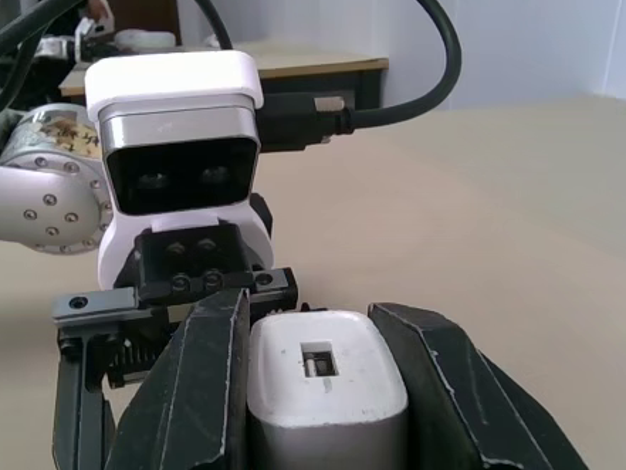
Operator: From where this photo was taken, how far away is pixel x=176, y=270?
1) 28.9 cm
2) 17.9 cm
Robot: 2) 17.9 cm
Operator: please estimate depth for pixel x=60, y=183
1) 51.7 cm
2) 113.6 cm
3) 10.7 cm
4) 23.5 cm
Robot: 4) 23.5 cm
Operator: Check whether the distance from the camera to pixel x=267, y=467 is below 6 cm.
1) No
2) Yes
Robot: 1) No
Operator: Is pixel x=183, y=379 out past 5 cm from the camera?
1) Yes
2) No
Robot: 1) Yes
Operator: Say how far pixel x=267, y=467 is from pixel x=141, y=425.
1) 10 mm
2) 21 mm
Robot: 2) 21 mm
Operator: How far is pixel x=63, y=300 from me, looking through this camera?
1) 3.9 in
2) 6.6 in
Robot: 2) 6.6 in
